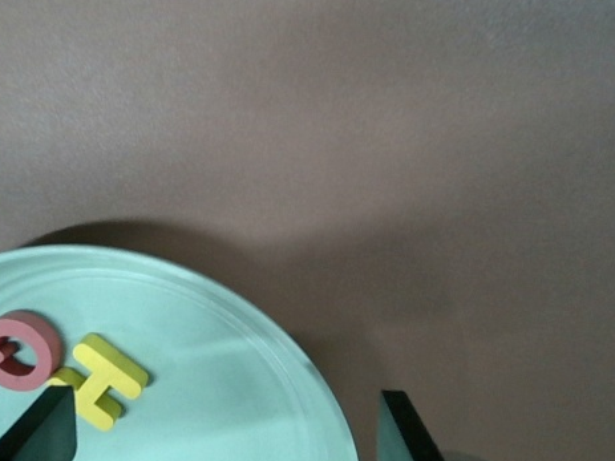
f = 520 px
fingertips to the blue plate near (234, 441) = 5.7 centimeters
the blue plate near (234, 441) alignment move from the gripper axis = left by 0.1 centimeters, down by 3.3 centimeters
